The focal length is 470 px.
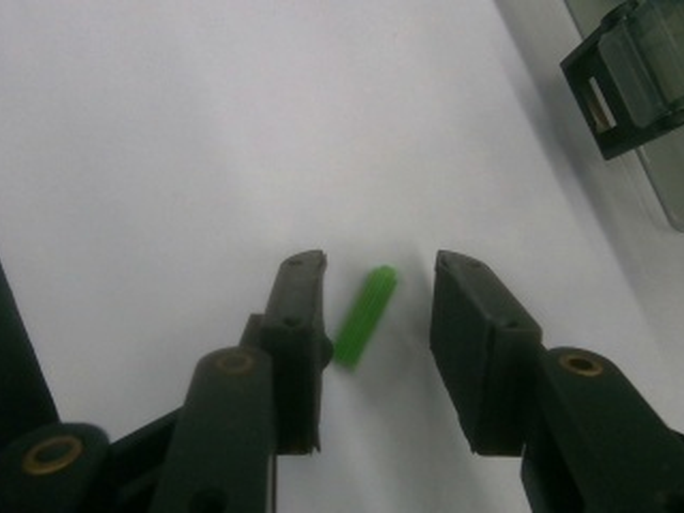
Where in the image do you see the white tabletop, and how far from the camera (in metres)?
[152, 140], 0.118 metres

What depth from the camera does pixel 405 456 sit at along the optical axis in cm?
11.6

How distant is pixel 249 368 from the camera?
66 mm

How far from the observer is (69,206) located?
0.12 metres

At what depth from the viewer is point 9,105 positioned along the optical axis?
0.388 ft

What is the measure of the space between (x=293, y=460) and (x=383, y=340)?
0.122 ft

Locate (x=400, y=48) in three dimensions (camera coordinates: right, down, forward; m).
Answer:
(0.015, -0.054, 0.120)

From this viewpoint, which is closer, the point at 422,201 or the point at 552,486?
the point at 552,486

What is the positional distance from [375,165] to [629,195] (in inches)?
2.56

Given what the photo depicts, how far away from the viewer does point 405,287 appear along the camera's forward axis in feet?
0.39

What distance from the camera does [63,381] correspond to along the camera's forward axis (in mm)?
116

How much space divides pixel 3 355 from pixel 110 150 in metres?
0.06

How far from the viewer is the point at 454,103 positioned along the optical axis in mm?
119

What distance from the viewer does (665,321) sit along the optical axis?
11.7 cm

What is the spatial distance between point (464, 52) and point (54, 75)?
0.349 feet

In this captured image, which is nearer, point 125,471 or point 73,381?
point 125,471

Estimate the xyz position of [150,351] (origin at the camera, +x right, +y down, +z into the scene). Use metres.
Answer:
(-0.048, 0.024, 0.116)
